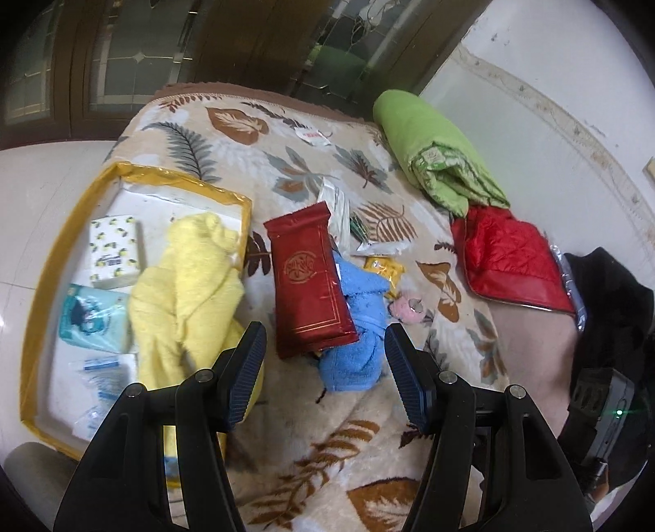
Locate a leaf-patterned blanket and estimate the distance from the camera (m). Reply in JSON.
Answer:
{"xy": [328, 458], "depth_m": 0.180}

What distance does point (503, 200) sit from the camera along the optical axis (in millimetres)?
594

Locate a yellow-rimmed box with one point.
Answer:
[53,262]

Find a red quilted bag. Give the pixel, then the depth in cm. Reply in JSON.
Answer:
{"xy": [512, 258], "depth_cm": 41.8}

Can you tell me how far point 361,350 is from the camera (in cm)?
25.1

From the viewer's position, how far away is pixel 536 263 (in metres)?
0.39

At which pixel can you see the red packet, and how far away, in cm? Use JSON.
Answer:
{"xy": [311, 287], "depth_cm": 24.8}

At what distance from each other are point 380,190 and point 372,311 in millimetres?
337

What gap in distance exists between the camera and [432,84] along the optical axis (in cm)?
87.9

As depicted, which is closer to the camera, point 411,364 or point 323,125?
point 411,364

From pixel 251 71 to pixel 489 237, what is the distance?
101.0 centimetres

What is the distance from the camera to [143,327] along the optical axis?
155 millimetres

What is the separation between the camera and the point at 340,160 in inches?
20.15

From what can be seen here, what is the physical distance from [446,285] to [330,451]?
1.258 feet

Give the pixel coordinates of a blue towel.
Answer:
(360, 323)

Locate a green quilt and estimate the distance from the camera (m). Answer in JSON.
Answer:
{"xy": [434, 152], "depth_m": 0.463}

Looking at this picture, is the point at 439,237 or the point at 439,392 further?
the point at 439,237

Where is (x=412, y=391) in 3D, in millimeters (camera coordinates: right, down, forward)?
(30, 42, 75)

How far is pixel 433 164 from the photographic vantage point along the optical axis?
45.6 centimetres

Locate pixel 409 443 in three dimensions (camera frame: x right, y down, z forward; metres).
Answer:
(0.103, 0.213, 0.239)

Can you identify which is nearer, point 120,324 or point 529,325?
point 120,324

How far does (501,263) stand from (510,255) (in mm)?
31

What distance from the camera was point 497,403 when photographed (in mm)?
61
